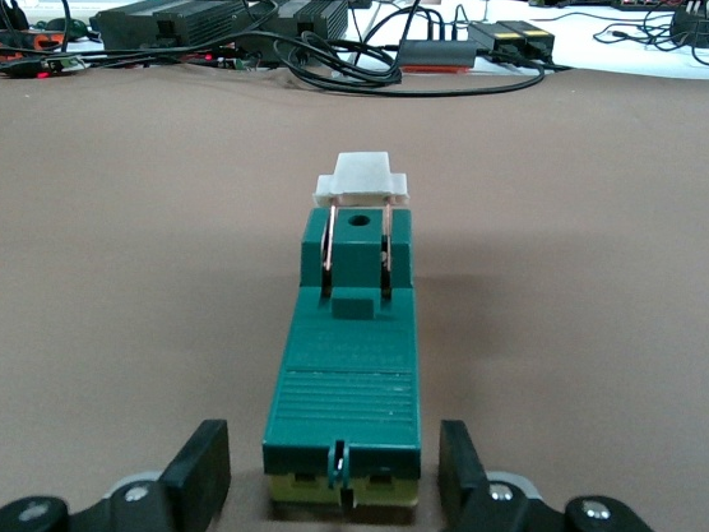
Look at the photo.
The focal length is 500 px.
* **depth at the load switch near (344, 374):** 0.151 meters.
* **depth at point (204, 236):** 0.280 meters.
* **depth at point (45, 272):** 0.255 meters.
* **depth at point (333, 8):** 0.661 meters.
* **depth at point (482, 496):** 0.109 meters.
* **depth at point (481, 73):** 0.579 meters.
